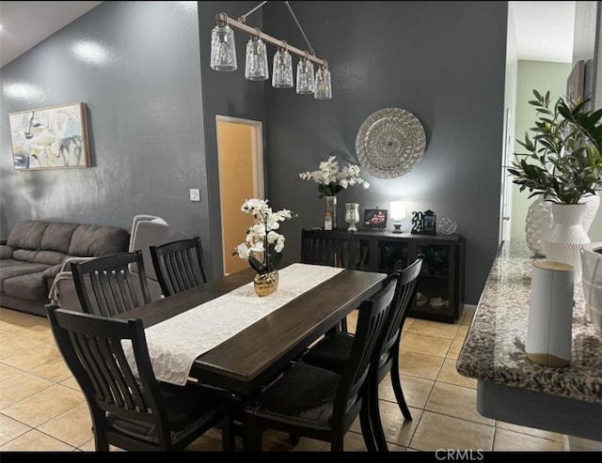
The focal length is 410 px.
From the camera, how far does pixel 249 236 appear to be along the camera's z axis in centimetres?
203

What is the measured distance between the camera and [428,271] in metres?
3.59

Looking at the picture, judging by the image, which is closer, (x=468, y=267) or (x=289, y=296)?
(x=289, y=296)

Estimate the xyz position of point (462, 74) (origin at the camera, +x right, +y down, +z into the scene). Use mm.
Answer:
(1337, -1302, 3414)

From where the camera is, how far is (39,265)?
4.37 m

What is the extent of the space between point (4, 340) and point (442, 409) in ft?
11.0

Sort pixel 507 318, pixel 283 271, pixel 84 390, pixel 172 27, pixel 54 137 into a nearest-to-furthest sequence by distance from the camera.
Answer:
pixel 507 318
pixel 84 390
pixel 283 271
pixel 172 27
pixel 54 137

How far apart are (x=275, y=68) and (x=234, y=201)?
118 inches

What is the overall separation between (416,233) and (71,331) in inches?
116

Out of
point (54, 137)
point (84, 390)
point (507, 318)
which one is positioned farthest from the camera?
point (54, 137)

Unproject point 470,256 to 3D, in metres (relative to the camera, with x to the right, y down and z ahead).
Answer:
(1.50, 0.22, 3.64)

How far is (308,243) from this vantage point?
9.94 ft

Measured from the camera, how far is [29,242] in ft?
15.6

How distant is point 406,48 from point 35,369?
376cm

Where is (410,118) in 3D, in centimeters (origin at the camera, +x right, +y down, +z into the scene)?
(98, -100, 367)

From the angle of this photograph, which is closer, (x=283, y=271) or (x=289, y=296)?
(x=289, y=296)

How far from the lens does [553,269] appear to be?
0.82 m

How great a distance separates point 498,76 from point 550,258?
234cm

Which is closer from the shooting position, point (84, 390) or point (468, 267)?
point (84, 390)

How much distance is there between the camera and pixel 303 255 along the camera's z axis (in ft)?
9.96

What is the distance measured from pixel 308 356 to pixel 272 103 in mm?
3083

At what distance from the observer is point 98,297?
205 cm

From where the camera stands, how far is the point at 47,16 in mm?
1117
